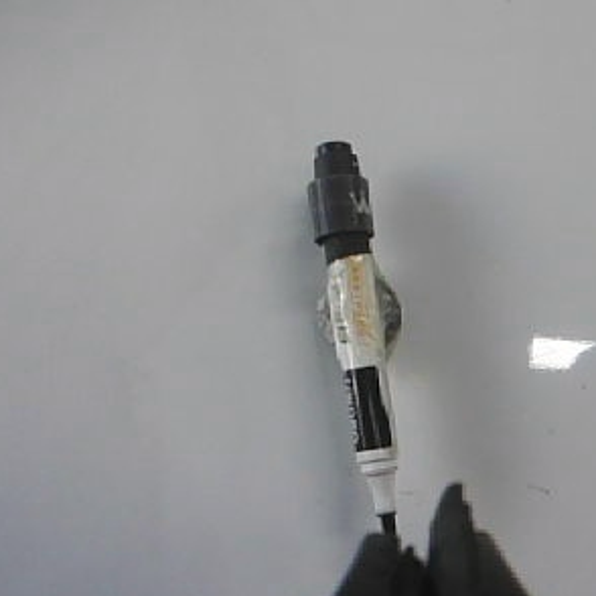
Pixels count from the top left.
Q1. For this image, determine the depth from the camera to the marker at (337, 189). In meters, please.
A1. 0.339 m

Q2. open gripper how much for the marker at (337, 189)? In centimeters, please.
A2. 1.7 cm

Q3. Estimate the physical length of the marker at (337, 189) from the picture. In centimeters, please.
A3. 13.1 cm

